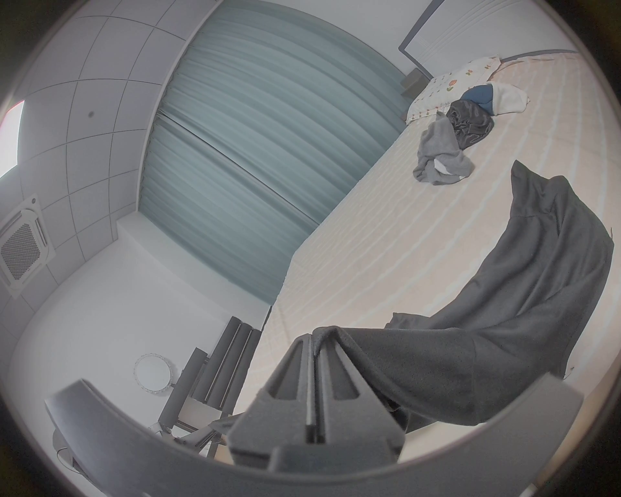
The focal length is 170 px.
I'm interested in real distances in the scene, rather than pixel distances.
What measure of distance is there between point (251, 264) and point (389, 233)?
2.017 m

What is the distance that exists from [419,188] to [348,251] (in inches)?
13.61

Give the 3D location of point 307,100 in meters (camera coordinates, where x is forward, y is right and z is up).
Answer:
(1.178, -0.020, 1.300)

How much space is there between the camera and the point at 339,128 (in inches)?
50.19

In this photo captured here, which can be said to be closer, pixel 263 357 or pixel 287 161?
pixel 263 357

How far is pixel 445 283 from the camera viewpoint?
0.797 feet

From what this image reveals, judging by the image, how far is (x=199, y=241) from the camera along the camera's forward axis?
2.126m

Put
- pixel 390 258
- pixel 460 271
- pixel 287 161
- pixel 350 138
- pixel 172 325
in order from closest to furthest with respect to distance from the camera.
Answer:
pixel 460 271, pixel 390 258, pixel 350 138, pixel 287 161, pixel 172 325

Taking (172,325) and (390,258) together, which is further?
(172,325)

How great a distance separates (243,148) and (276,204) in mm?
668

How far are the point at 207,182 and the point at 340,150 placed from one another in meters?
1.490

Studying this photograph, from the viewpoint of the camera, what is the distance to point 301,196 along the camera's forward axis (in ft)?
5.384

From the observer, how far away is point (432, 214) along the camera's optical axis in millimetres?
363

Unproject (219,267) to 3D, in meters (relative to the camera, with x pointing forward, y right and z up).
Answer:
(2.318, -1.363, -0.282)

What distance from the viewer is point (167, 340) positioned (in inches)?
63.20

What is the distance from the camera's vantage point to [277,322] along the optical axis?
822 millimetres

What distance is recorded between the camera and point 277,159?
4.849 feet

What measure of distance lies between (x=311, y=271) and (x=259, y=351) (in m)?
0.510

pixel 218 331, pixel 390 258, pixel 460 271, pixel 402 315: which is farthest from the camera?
pixel 218 331

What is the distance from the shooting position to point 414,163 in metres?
0.588

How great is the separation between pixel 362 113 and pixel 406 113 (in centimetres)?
41.4

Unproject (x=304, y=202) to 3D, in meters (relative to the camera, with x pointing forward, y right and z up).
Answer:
(1.665, -0.059, 0.468)

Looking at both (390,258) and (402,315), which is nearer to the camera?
(402,315)
